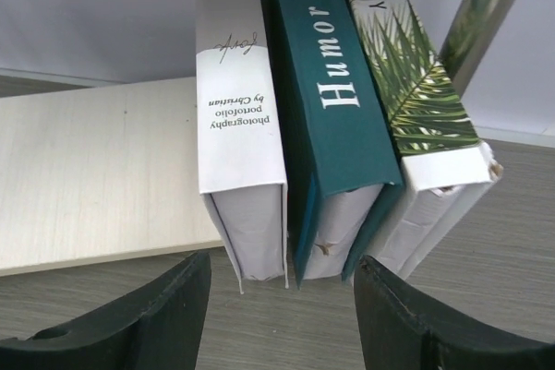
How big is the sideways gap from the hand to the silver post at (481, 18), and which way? Approximately 0.098 m to the right.
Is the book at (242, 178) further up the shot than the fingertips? Yes.
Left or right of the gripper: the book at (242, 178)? Confirmed: left.
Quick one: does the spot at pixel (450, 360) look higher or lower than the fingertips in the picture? In the picture, the spot at pixel (450, 360) appears lower than the fingertips.
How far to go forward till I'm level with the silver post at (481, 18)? About 0.114 m along the axis.
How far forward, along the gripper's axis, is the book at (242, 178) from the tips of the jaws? The book at (242, 178) is 0.045 m ahead.
